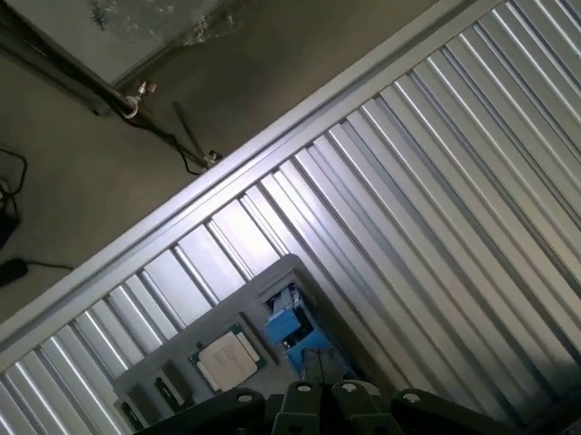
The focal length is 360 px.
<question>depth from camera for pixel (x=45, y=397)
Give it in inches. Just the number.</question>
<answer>12.9</answer>
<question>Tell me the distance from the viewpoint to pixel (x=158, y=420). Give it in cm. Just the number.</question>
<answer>30.7</answer>
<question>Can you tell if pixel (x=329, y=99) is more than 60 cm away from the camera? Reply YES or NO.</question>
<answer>NO</answer>
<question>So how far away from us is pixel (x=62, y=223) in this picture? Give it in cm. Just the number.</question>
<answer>118.3</answer>
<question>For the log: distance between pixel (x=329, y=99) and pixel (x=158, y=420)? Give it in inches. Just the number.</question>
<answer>12.9</answer>
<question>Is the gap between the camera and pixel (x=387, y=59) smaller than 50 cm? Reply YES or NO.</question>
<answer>YES</answer>
